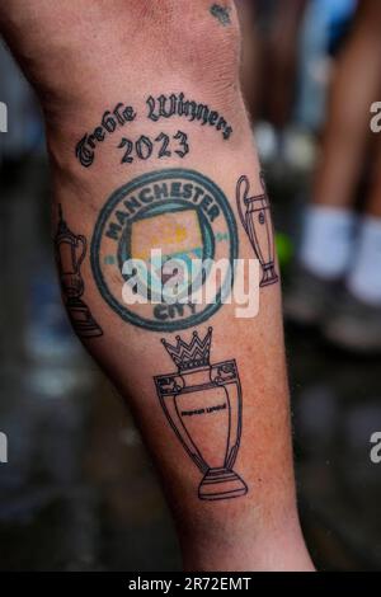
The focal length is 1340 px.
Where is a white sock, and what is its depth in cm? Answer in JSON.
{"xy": [328, 240], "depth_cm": 218.8}
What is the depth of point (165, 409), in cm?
116.9
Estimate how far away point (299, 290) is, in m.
2.17
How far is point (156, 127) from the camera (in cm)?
116.1
